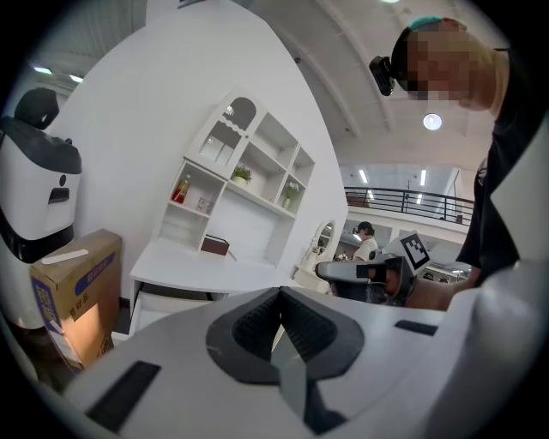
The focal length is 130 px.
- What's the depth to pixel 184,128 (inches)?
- 27.1 inches
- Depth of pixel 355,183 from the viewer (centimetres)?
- 489.9 centimetres
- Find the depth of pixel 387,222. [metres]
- 3.010 metres
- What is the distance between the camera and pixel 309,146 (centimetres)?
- 150.1 centimetres
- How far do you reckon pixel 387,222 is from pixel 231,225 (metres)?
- 4.030 metres
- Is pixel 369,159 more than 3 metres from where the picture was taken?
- yes
